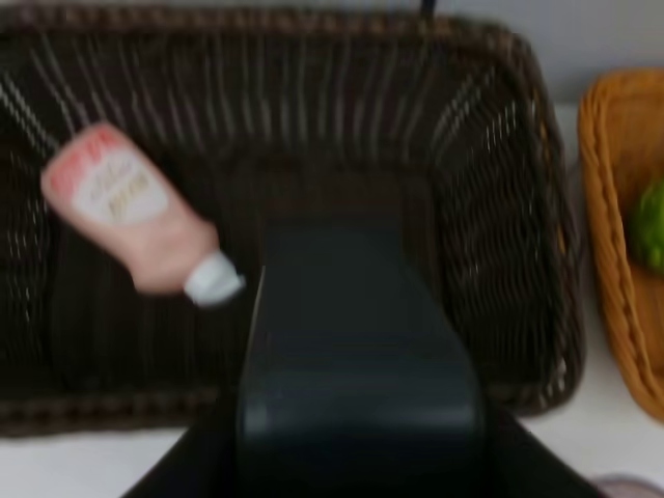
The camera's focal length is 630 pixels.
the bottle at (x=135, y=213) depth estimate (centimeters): 34
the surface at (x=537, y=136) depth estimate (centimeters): 32
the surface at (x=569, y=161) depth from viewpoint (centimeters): 40
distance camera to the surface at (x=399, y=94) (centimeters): 35
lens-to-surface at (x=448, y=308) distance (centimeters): 37
